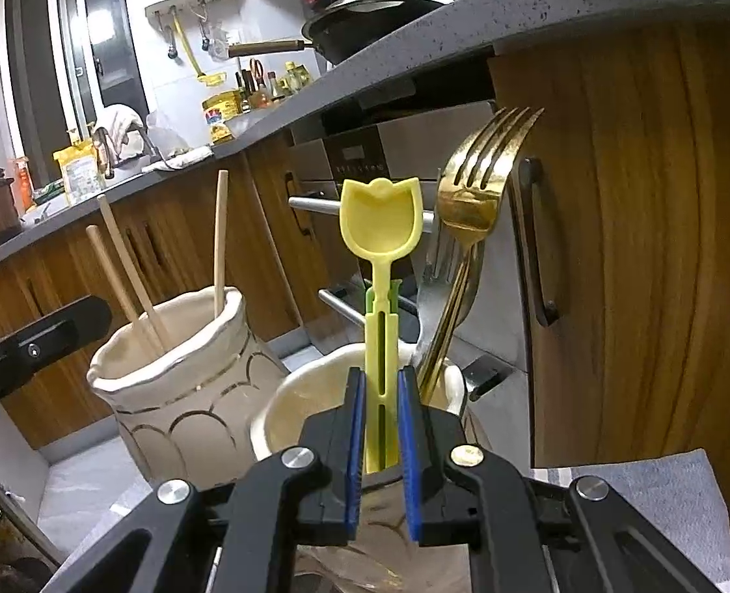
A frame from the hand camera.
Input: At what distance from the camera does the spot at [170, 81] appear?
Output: 56.3 inches
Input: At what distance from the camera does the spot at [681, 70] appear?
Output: 5.8 inches
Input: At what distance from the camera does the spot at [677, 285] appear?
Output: 8.4 inches
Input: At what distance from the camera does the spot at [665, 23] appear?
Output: 5.4 inches
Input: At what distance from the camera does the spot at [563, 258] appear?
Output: 12.0 inches
